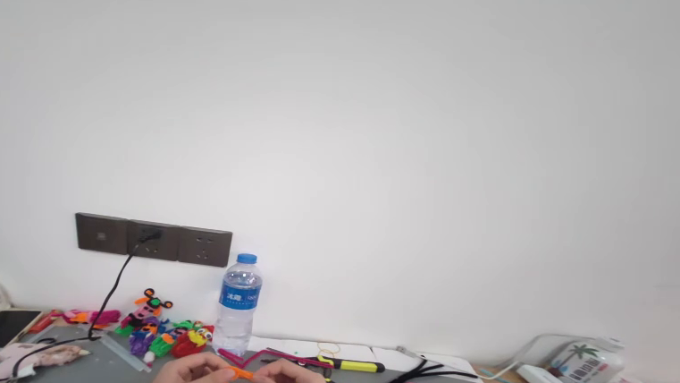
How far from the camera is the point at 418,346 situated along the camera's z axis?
0.551 meters

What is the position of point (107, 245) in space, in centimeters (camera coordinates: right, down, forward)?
(-37.3, 10.6, 36.2)

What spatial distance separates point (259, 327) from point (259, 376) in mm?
241

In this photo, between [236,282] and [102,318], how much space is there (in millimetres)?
278

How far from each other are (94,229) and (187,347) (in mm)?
295

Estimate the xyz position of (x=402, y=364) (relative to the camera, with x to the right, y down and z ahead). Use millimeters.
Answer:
(118, 399, 470)

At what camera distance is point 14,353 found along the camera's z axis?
0.222 meters

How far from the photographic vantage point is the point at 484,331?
68.7cm

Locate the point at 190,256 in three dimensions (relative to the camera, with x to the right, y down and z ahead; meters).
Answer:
(-0.233, 0.133, 0.393)

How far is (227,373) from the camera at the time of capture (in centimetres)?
24.4

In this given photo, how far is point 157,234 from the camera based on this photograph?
1.236 feet

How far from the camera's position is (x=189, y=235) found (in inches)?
15.30

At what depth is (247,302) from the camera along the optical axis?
377 mm

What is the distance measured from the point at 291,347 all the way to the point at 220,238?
0.300m

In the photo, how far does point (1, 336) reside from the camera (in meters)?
0.311

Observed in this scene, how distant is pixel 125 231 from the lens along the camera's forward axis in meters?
0.369
